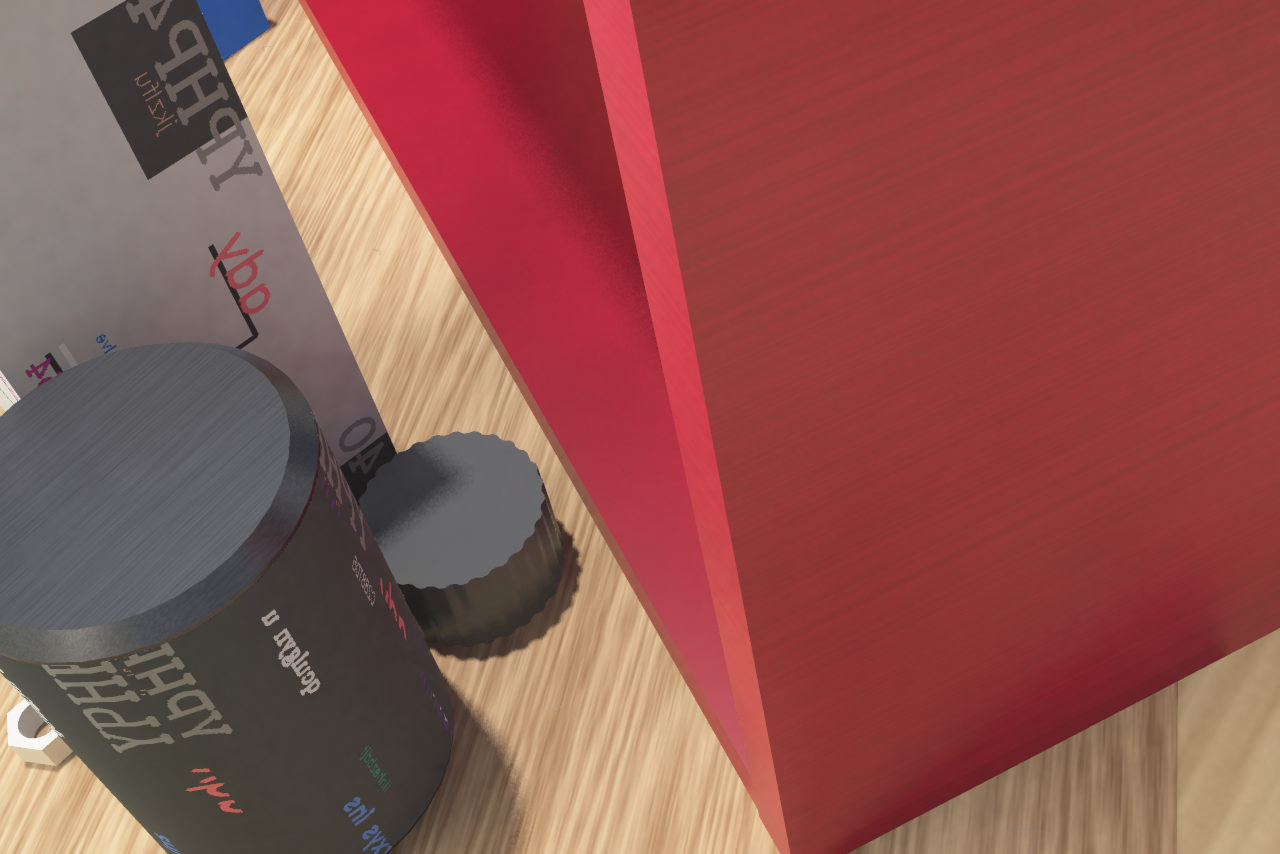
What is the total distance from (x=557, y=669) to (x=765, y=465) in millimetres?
162

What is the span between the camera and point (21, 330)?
30.9 cm

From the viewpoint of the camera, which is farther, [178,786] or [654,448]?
[654,448]

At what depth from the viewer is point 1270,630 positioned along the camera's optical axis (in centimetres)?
34.7

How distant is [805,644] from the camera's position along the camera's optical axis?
0.863 feet

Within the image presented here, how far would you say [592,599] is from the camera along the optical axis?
382mm

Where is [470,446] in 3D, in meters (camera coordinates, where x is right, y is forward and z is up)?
(-0.042, 0.386, -0.005)

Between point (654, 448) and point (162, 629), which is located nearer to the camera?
point (162, 629)

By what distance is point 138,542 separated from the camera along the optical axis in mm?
272

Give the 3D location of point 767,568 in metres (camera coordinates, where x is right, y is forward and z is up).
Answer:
(0.020, 0.242, -0.022)

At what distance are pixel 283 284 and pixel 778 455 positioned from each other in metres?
0.166

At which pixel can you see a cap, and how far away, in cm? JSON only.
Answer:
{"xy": [466, 536], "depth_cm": 36.8}

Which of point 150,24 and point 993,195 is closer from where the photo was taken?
point 993,195

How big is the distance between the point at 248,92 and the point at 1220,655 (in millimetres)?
372

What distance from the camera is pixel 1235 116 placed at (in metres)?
0.215

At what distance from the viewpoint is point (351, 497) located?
0.306 metres

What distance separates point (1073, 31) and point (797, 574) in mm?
96

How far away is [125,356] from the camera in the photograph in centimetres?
30.3
